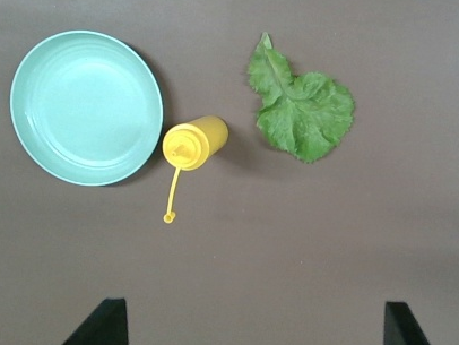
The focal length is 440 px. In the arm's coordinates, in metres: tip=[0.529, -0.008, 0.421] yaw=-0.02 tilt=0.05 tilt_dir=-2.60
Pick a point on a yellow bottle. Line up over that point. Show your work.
Yellow bottle: pixel (193, 141)
Where the gripper would land: (289, 152)
Offset right in the image ≈ -0.090 m
Offset up in the image ≈ 0.033 m
Image right, in the arm's axes = (cos(yaw), sin(yaw)) = (cos(-0.02), sin(-0.02)) = (1.000, -0.020)
Image up, in the arm's axes = (-sin(yaw), cos(yaw)) = (0.020, 1.000)
Move = offset right × image right + offset up × image up = -0.090 × (1.000, -0.020) + 0.033 × (0.020, 1.000) = (-0.089, 0.035) m
Target = tip + move = (0.529, -0.008) + (-0.089, 0.035) = (0.440, 0.027) m
Length of the move = √((-0.089)² + 0.035²) = 0.096 m
Lined up already (within 0.02 m)? 0.096 ≥ 0.02, so no
